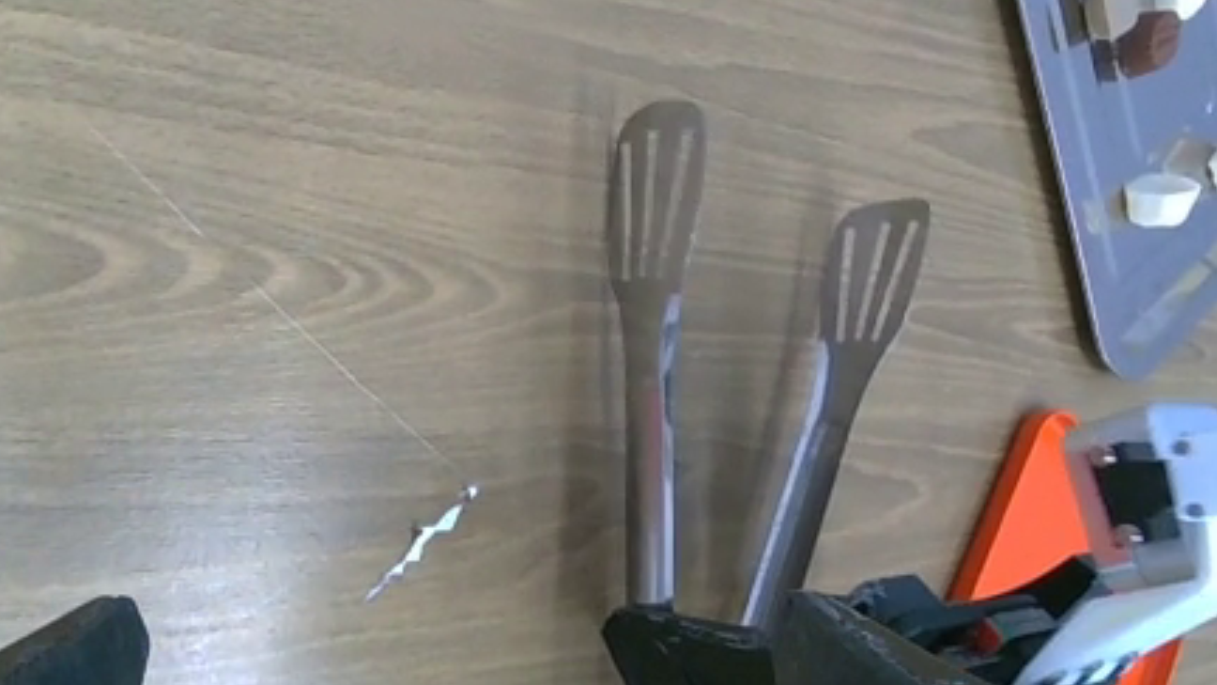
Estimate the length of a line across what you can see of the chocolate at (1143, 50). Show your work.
Physical span: about 3.8 cm
Edges: (1121, 73), (1176, 17)
Span in pixels = sqrt((1176 - 1121)^2 + (73 - 17)^2) = 78 px
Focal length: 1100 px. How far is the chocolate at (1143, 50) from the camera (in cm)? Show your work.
Distance from the camera = focal length * physical span / span in pixels = 1100 * 3.8 / 78 = 53.6 cm
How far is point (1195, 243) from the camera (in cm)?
57.7
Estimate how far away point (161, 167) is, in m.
0.28
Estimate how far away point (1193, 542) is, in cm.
23.6
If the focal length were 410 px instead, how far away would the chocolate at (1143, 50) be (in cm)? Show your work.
Distance from the camera = focal length * physical span / span in pixels = 410 * 3.8 / 78 = 20.0 cm
